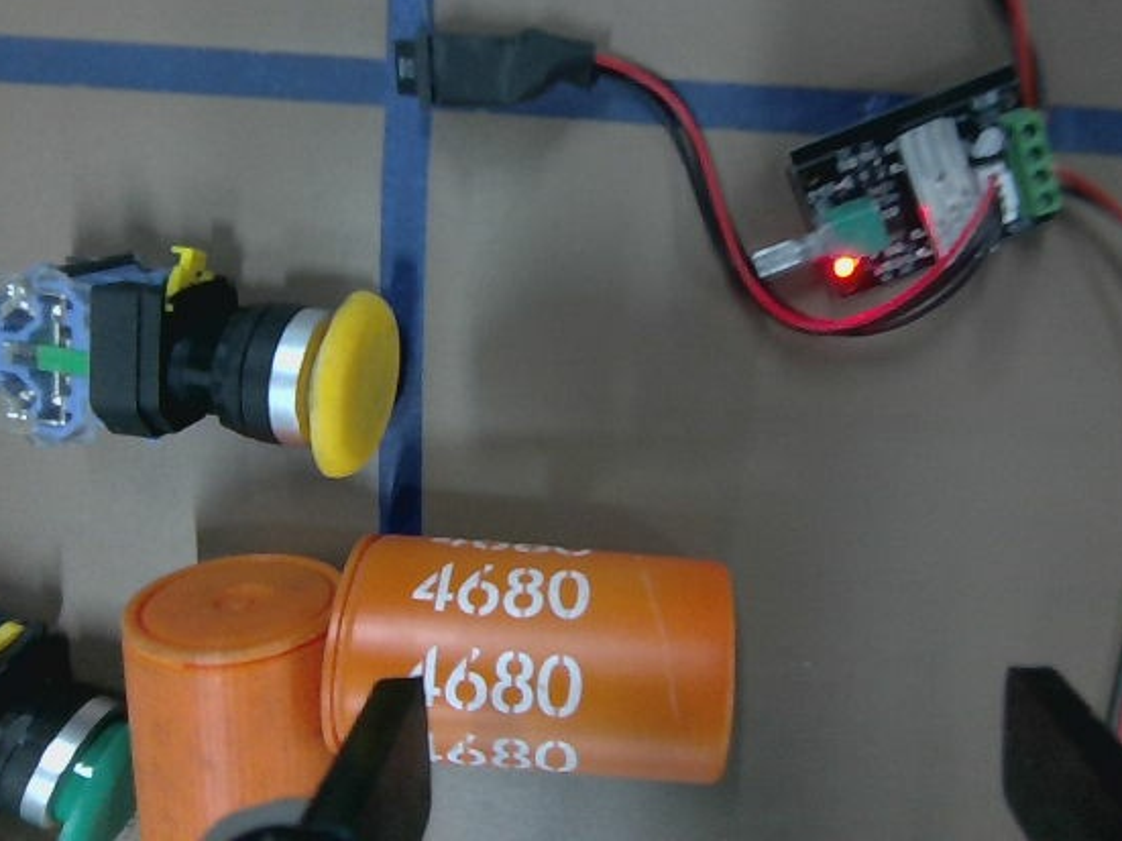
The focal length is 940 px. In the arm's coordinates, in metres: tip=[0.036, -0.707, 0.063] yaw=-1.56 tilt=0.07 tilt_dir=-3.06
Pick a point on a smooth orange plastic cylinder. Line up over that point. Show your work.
Smooth orange plastic cylinder: pixel (558, 658)
Where the gripper would land: (694, 601)
Error right in the picture ≈ -0.028 m
Error up in the picture ≈ -0.008 m
Picture right, in the arm's axes = (cos(yaw), sin(yaw)) = (cos(-1.56), sin(-1.56)) = (0.011, -1.000)
Picture up, in the arm's axes = (-sin(yaw), cos(yaw)) = (1.000, 0.011)
Move = error right × picture right + error up × picture up = -0.028 × (0.011, -1.000) + (-0.008) × (1.000, 0.011) = (-0.008, 0.028) m
Goal = tip + move = (0.036, -0.707) + (-0.008, 0.028) = (0.028, -0.679) m
Distance to move = √((-0.008)² + 0.028²) = 0.029 m
Lined up to begin with (within 0.02 m)? 0.029 ≥ 0.02, so no
